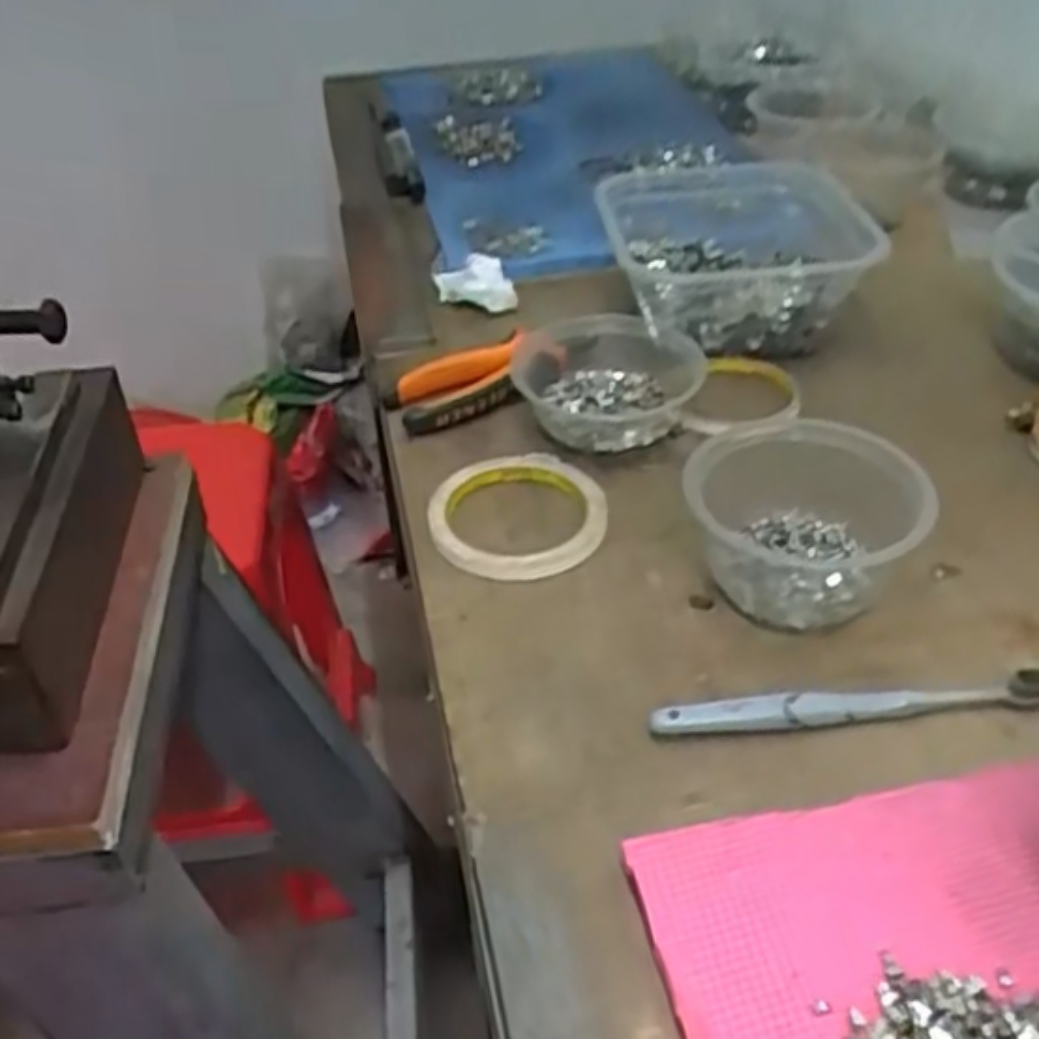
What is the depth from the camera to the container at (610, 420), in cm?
66.3
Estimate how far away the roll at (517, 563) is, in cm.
58.6
